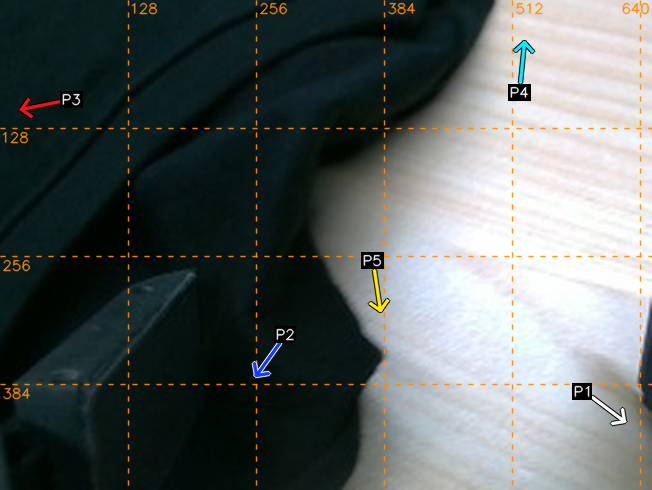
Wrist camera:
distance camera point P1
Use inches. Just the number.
3.9
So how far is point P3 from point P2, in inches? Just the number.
4.2
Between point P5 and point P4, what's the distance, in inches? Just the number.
3.5
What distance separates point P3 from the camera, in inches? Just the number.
6.0
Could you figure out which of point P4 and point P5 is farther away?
point P4
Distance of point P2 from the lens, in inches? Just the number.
3.6
